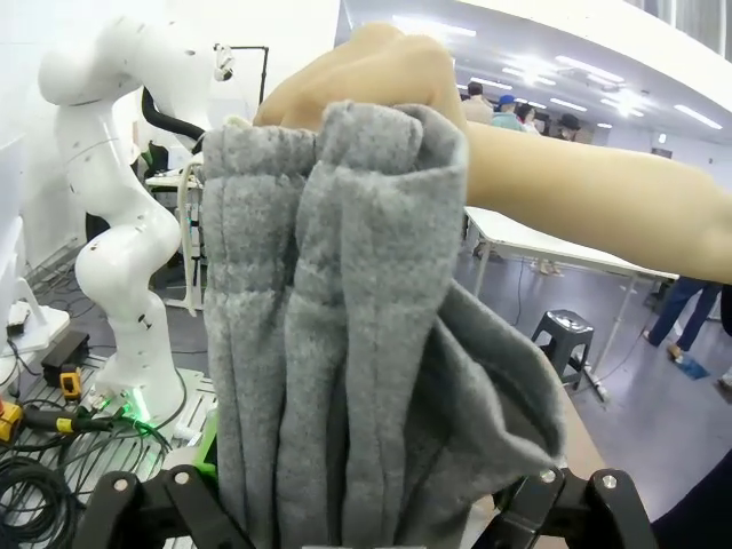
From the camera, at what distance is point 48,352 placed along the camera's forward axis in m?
0.76

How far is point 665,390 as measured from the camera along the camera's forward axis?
7.453ft

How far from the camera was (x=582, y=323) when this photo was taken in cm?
216.8

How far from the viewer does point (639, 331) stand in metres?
3.08

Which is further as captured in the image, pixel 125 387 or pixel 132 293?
pixel 125 387

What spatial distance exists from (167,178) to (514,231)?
6.453 ft

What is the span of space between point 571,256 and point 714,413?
176.8 centimetres

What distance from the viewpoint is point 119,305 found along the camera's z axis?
0.58 m

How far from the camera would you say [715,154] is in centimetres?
469.6

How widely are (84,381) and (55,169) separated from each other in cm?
273.5

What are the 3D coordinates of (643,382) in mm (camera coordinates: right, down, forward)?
(1898, 673, 2349)

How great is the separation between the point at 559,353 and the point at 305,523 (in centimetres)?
232.0

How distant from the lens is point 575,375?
2214 millimetres

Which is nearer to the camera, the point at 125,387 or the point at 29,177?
the point at 125,387

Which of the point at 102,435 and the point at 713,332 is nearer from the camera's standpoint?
the point at 102,435

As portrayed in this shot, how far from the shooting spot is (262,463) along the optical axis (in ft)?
0.28

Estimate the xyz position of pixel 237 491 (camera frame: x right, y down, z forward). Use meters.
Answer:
(-0.031, 0.049, 0.087)

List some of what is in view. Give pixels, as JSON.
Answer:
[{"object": "grey cloth", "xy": [344, 344]}]
